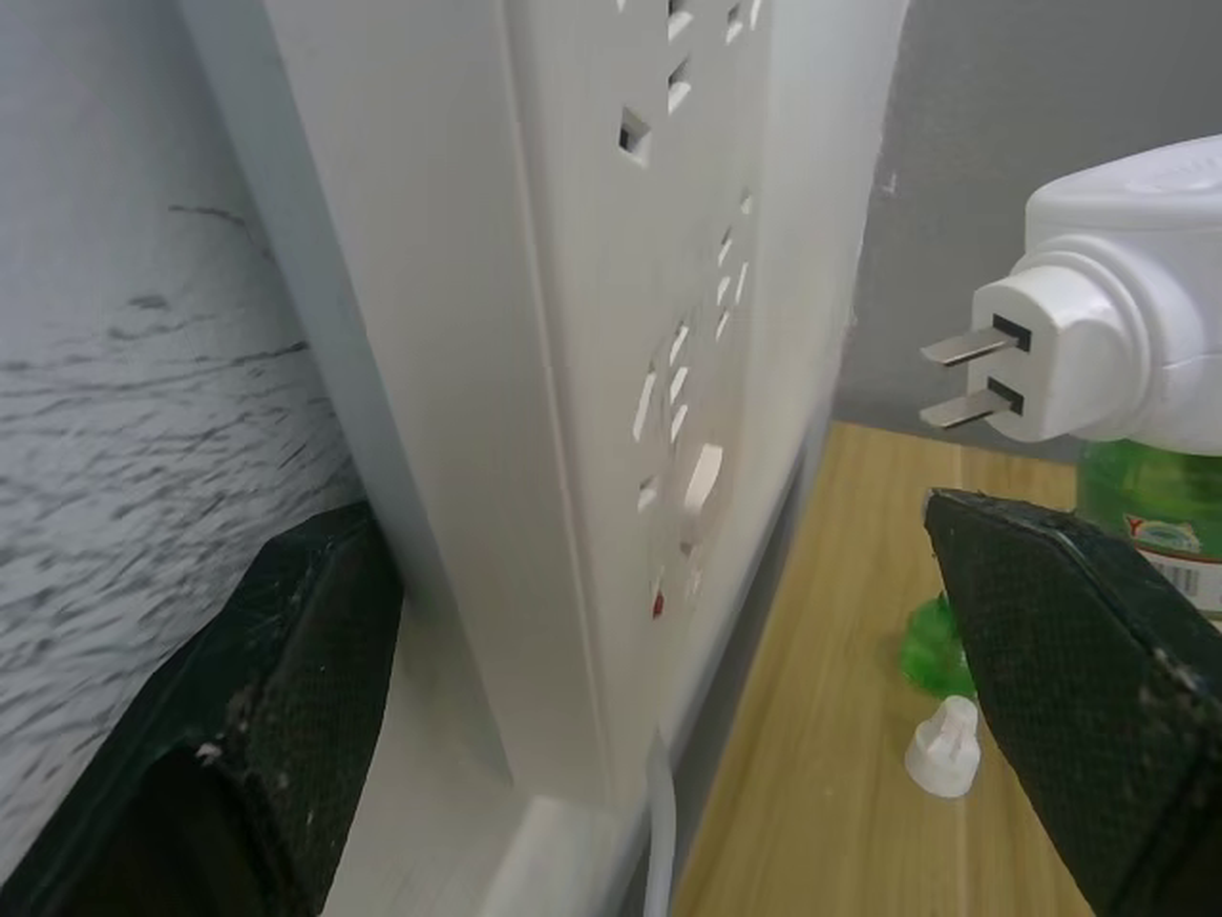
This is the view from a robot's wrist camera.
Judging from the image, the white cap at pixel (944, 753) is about 0.04 m long.
